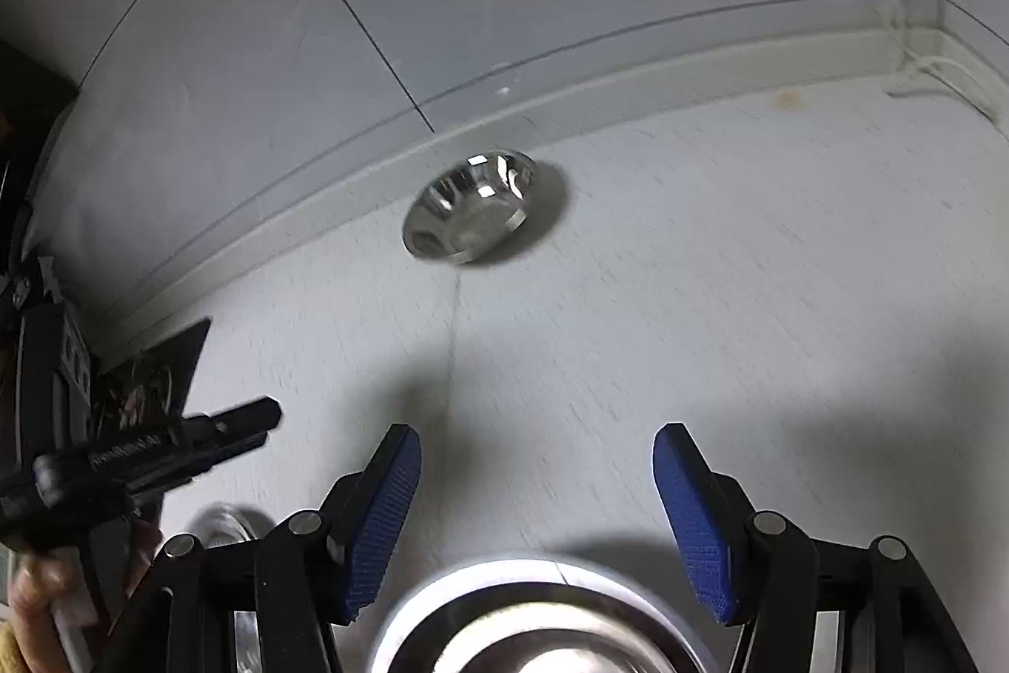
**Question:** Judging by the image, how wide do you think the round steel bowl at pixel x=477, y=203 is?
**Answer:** 12.4 centimeters

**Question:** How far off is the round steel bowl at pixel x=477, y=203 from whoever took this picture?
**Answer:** 38.3 centimeters

